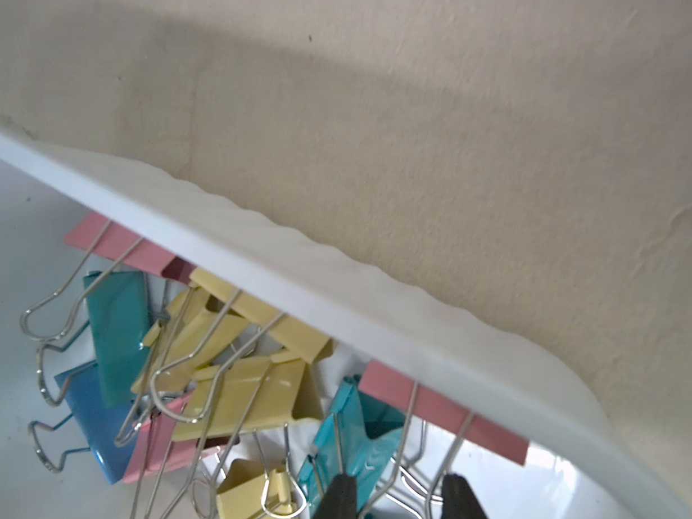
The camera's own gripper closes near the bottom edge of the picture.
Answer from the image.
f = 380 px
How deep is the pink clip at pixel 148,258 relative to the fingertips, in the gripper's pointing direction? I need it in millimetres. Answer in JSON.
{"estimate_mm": 66}
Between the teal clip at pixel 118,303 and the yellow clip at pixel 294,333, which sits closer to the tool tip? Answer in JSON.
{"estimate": "yellow clip"}
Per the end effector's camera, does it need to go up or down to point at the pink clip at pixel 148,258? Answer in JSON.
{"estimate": "up"}
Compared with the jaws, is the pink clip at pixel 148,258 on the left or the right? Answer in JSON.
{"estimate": "left"}
